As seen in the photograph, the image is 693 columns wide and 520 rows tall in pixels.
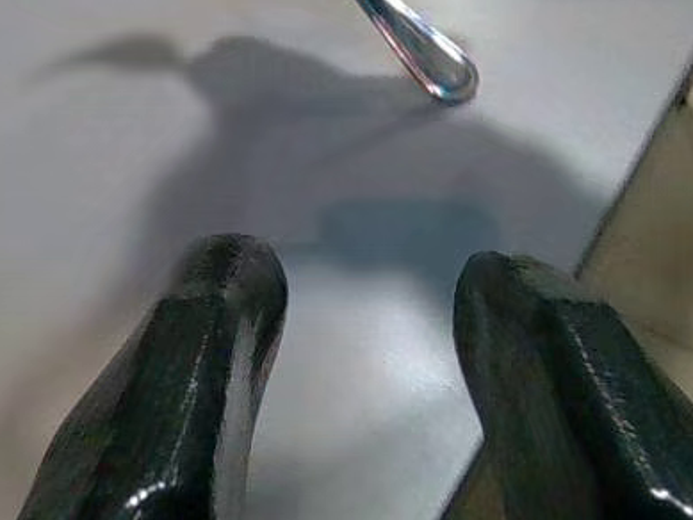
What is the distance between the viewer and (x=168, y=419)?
2.45 inches

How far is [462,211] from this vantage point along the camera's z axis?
19.7cm

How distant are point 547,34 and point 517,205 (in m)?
0.08

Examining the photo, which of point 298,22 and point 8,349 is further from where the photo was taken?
point 298,22

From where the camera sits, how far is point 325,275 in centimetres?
18.3

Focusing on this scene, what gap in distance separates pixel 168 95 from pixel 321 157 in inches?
2.39

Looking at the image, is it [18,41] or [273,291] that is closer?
[273,291]

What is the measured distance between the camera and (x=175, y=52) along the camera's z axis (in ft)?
0.81

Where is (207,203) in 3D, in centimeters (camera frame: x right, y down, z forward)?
(-3.9, -1.6, 20.0)

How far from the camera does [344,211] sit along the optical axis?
0.648 feet

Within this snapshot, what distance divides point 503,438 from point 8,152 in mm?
188

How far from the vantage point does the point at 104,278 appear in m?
0.18

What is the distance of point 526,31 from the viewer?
0.801ft

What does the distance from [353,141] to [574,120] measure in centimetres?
6.7

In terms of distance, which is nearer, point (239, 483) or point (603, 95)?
point (239, 483)

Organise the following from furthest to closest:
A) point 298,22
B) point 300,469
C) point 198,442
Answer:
point 298,22 > point 300,469 > point 198,442

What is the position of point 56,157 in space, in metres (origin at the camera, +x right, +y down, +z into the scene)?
(-0.089, -0.031, 0.214)

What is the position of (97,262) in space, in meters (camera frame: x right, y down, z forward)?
(-0.066, 0.001, 0.187)

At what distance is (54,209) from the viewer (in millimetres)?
200

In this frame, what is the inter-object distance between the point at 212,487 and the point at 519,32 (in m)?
0.22

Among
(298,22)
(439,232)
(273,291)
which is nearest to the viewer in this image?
(273,291)

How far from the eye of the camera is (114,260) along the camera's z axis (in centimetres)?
18.8

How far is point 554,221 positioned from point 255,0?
0.469 feet
